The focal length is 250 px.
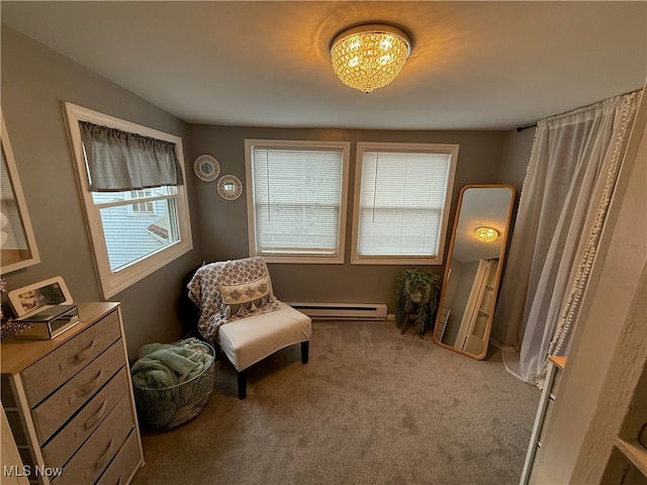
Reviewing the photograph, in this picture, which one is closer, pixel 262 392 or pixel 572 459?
pixel 572 459

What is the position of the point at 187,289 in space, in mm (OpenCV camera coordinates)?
(-1301, 450, 2400)

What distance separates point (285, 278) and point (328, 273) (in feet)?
1.69

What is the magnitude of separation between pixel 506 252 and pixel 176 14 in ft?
10.2

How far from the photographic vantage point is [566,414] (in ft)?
2.35

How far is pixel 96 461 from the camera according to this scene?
1.12 m

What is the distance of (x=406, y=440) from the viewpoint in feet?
5.35

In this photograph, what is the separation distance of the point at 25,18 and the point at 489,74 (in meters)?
2.03

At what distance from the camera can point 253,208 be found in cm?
283

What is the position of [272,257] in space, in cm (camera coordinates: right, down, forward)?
(-60, 17, 297)

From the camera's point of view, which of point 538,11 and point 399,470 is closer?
point 538,11

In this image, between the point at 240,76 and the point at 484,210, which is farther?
the point at 484,210

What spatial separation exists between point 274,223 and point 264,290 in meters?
0.86

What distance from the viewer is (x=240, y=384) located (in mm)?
1888

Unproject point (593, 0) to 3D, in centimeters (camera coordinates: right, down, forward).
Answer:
(85, -76, 79)

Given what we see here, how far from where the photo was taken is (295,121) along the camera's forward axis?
7.83 feet

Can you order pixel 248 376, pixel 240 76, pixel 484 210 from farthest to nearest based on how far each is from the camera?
pixel 484 210, pixel 248 376, pixel 240 76

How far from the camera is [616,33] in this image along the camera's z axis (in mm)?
948

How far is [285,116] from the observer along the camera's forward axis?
2.21 metres

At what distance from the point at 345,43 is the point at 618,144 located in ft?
5.97

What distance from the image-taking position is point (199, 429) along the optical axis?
167 centimetres

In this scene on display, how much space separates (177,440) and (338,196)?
7.97 feet

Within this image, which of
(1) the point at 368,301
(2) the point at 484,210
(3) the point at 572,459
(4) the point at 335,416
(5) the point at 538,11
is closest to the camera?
(3) the point at 572,459
